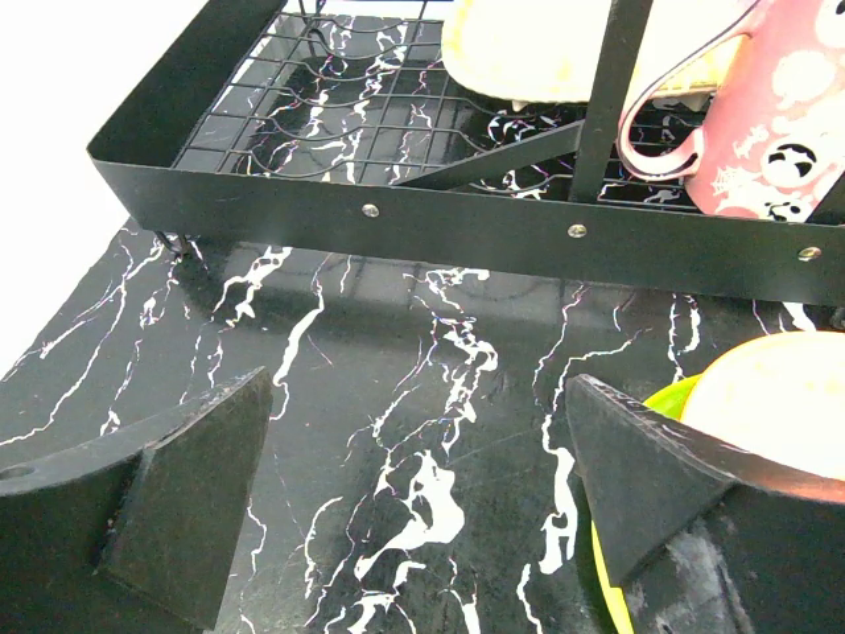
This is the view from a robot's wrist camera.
With respect to the gripper tips, the lateral displacement of the pink cup at (x=763, y=157) is 15.1 cm to the right.
The approach depth from the fingertips to the pink cup at (x=763, y=157) is about 11.9 cm.
